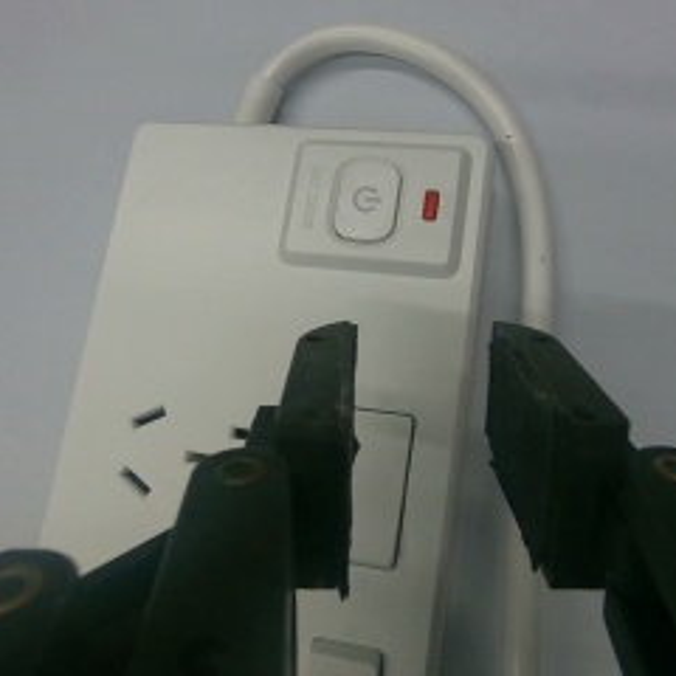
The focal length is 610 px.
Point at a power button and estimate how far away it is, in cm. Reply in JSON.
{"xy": [367, 178], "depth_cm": 13.0}
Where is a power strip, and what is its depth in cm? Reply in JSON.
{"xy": [297, 229], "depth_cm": 13.1}
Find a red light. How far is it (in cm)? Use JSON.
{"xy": [432, 192], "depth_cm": 12.7}
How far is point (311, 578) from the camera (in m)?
0.071
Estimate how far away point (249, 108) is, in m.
0.158
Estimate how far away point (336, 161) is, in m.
0.132
